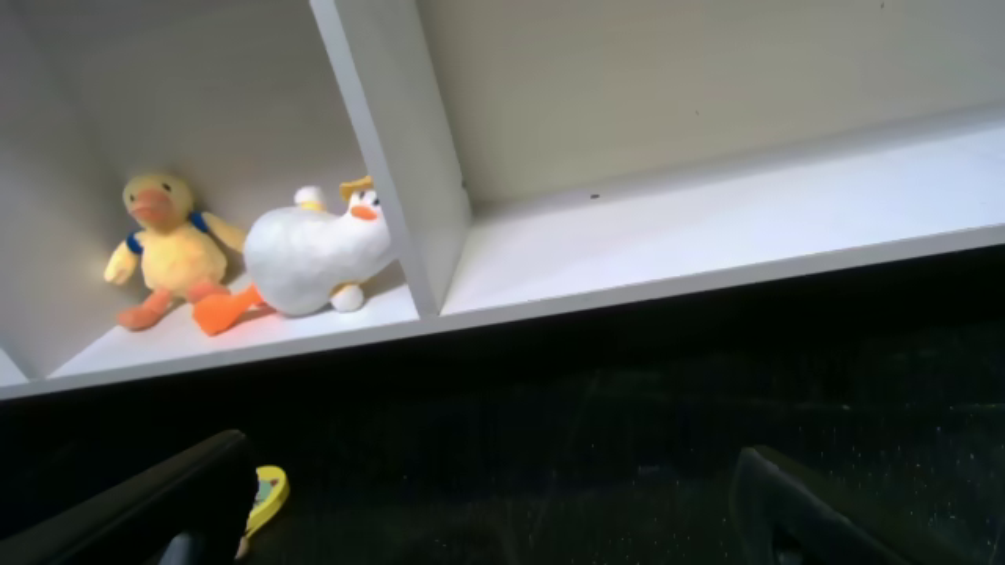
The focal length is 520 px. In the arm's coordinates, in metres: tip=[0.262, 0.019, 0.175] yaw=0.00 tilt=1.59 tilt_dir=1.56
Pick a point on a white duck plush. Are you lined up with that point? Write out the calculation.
White duck plush: at (316, 251)
Spot straight below the gripper: below the image
Error right in the image ≈ -0.137 m
Error up in the image ≈ 0.237 m
Image right, in the arm's axes = (cos(yaw), sin(yaw)) = (cos(0.00), sin(0.00)) = (1.000, 0.000)
Image up, in the arm's axes = (-sin(yaw), cos(yaw)) = (0.000, 1.000)
Move = error right × image right + error up × image up = -0.137 × (1.000, 0.000) + 0.237 × (0.000, 1.000) = (-0.137, 0.237) m
New position = tip + move = (0.262, 0.019) + (-0.137, 0.237) = (0.125, 0.256) m
Length of the move = √((-0.137)² + 0.237²) = 0.274 m
Lined up (within 0.02 m)? 0.274 ≥ 0.02, so no
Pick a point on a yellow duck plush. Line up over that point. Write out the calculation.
Yellow duck plush: at (176, 251)
Spot straight below the gripper: below the image
Error right in the image ≈ -0.293 m
Error up in the image ≈ 0.318 m
Image right, in the arm's axes = (cos(yaw), sin(yaw)) = (cos(0.00), sin(0.00)) = (1.000, 0.000)
Image up, in the arm's axes = (-sin(yaw), cos(yaw)) = (0.000, 1.000)
Move = error right × image right + error up × image up = -0.293 × (1.000, 0.000) + 0.318 × (0.000, 1.000) = (-0.293, 0.318) m
New position = tip + move = (0.262, 0.019) + (-0.293, 0.318) = (-0.031, 0.337) m
Length of the move = √((-0.293)² + 0.318²) = 0.432 m
Lined up already (within 0.02 m)? 0.432 ≥ 0.02, so no
